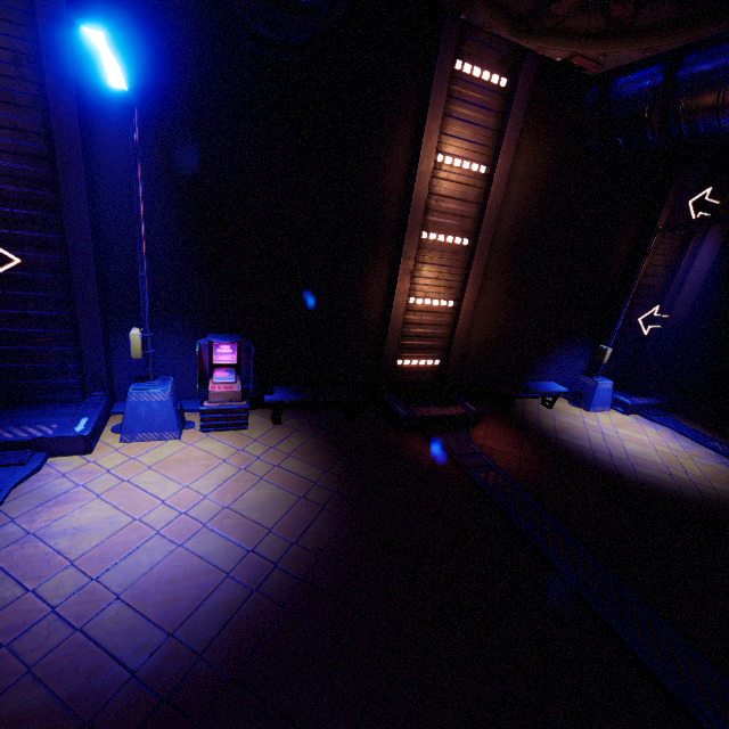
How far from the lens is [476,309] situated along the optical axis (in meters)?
10.7

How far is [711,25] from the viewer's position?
579cm

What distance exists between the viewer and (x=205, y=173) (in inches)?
282

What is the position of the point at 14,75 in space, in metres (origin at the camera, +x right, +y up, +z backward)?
(-5.44, 4.48, -5.66)

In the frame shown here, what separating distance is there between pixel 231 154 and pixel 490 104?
234 inches

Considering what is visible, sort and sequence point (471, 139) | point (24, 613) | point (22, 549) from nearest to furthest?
point (24, 613) < point (22, 549) < point (471, 139)

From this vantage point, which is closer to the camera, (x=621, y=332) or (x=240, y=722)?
(x=240, y=722)

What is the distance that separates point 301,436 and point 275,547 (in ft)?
9.78

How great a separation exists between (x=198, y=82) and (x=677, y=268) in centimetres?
1523

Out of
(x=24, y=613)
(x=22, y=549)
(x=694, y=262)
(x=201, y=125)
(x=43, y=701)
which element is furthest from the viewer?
(x=694, y=262)

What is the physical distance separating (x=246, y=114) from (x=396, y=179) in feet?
11.1

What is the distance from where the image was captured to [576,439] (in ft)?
33.1

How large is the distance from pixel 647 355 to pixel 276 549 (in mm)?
15070

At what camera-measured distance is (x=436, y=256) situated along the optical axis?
9391mm

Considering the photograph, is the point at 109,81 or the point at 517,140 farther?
the point at 517,140

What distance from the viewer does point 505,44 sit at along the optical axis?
795 centimetres

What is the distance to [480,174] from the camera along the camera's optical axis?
896 centimetres

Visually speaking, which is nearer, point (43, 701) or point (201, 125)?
point (43, 701)

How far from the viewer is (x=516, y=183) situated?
31.5 feet

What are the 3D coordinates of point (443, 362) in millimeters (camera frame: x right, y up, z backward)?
(2342, 51, -10781)

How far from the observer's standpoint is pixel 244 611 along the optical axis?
4.46 m

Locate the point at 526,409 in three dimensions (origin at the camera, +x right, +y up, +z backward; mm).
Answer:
(5104, -1415, -11461)

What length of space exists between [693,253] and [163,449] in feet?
55.8
